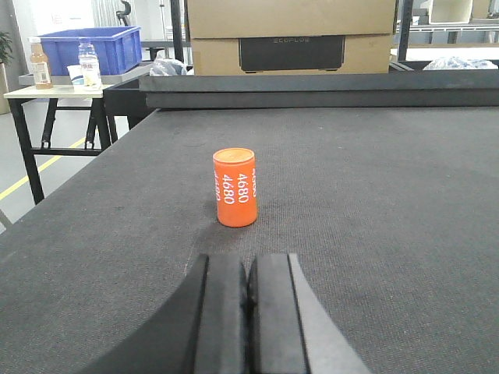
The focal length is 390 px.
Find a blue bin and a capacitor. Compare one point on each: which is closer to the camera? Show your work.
Blue bin: pixel (118, 54), depth ≈ 153.7 cm
Capacitor: pixel (235, 188), depth ≈ 41.1 cm
Depths: 41.1 < 153.7
Closer to the camera: capacitor
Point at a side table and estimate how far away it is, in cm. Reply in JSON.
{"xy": [47, 91], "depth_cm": 144.5}
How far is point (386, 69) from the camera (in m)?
0.933
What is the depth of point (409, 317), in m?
0.300
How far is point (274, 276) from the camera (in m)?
0.097
